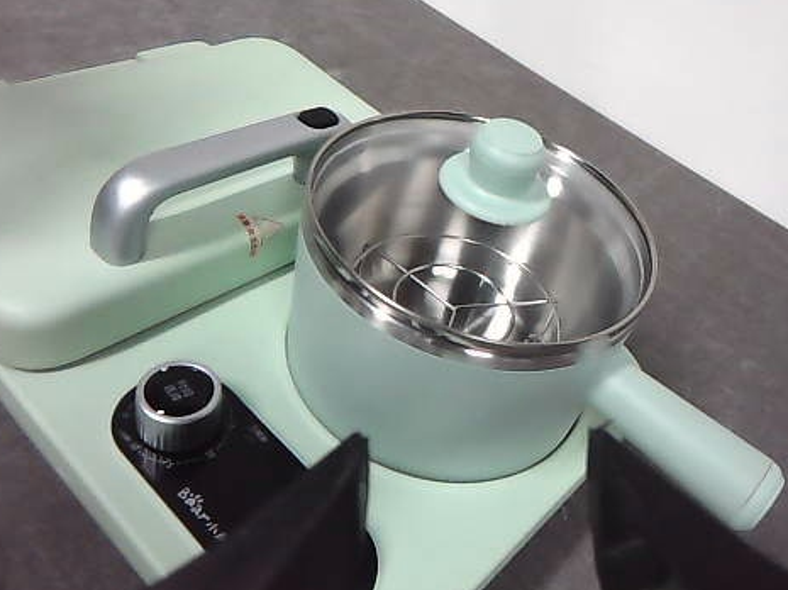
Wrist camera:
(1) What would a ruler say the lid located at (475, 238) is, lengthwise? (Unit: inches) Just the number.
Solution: 6.1
